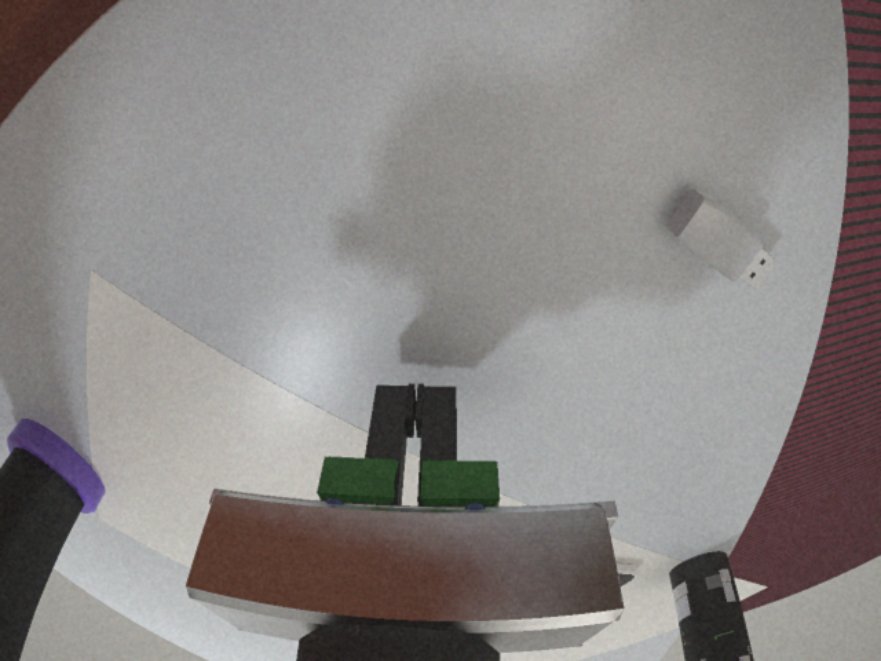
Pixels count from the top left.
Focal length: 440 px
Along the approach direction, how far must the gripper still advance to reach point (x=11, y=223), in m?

The approach-axis offset between the TCP and point (x=11, y=223) is 0.02 meters.

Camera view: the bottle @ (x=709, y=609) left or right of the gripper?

For alignment with the bottle @ (x=709, y=609), the direction of travel is right.

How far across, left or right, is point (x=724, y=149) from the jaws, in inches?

Laterally, point (x=724, y=149) lies away from the gripper tips by 3 inches to the right.

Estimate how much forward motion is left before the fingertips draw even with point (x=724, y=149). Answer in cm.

Along where the gripper points, the separation between its tips and point (x=724, y=149) is 1 centimeter.

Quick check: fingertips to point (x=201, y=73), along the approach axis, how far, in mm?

Ignoring sideways offset, point (x=201, y=73) is ahead of the fingertips along the gripper's axis by 18 millimeters.

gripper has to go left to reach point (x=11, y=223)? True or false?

True

